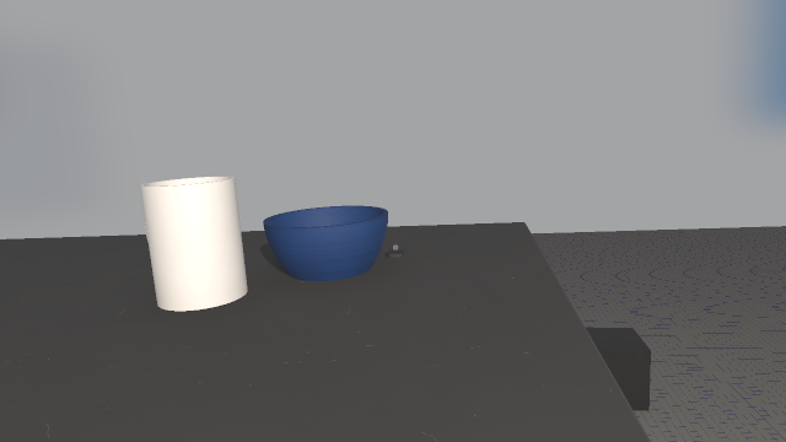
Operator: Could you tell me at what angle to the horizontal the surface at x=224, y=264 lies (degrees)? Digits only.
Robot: 90
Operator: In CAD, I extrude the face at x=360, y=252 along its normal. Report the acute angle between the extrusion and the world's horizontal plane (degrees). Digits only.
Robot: 22
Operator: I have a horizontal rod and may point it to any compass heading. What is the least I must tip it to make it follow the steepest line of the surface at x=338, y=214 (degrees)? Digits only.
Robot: 83
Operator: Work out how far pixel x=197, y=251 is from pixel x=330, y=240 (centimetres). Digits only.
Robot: 10.7
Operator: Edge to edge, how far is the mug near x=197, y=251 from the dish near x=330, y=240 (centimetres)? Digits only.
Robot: 2.5
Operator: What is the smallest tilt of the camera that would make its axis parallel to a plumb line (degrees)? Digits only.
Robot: 80
